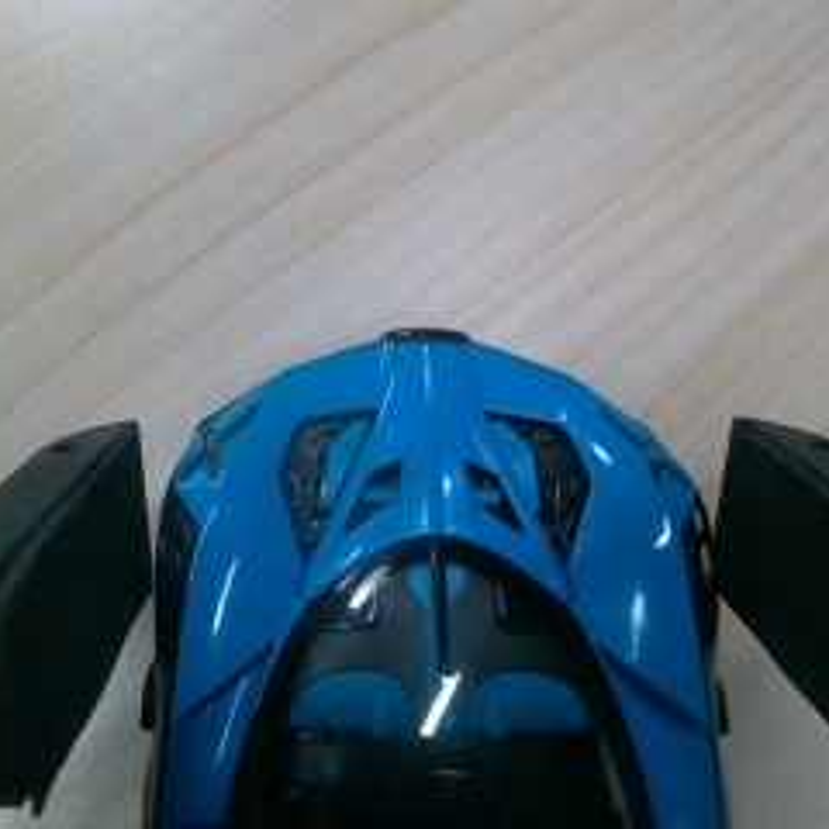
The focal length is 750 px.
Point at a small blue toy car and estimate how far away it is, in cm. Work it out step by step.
Pixel: (436, 595)
Edges: (157, 578), (709, 578)
Size in pixels = 709 - 157 = 552 px
Real size ≈ 5.9 cm
Distance = focal length * real size / size in pixels = 750 * 5.9 / 552 = 8.0 cm
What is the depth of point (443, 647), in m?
0.07
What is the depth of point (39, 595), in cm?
6.8
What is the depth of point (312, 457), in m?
0.08
